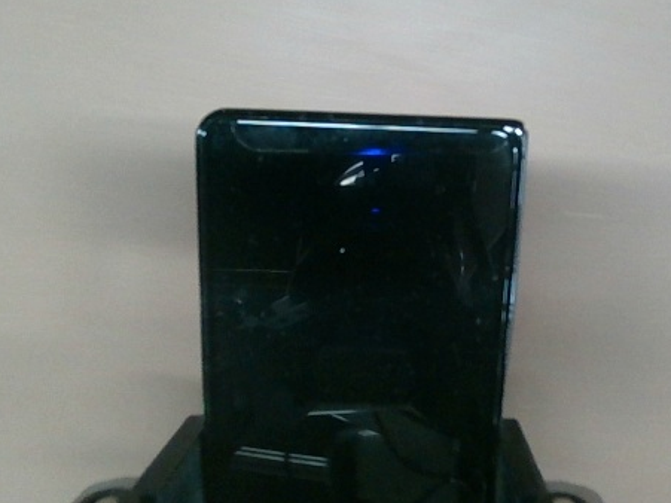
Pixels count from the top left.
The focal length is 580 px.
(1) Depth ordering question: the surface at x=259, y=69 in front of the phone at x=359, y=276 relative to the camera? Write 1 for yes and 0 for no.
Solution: 0
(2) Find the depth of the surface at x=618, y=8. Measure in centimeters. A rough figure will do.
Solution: 16 centimeters.
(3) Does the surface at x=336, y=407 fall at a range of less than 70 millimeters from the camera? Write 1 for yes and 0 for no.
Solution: 0
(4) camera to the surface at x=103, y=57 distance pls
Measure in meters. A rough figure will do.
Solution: 0.17 meters.
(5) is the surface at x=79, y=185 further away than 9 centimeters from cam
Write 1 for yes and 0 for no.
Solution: 1
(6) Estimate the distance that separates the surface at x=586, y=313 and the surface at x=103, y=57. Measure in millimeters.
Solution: 167 millimeters.
